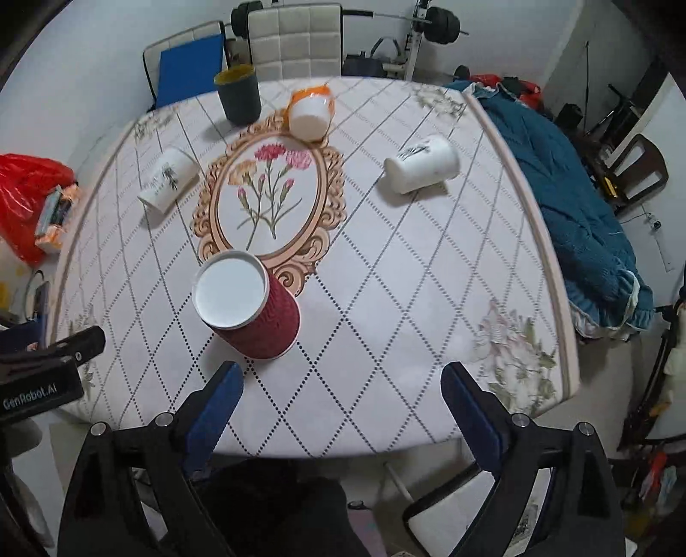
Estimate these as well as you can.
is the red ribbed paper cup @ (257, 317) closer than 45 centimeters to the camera yes
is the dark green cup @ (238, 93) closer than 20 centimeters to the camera no
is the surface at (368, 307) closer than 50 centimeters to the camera yes
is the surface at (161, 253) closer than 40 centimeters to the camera yes
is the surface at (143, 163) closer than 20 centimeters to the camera no
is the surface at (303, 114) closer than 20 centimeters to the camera no
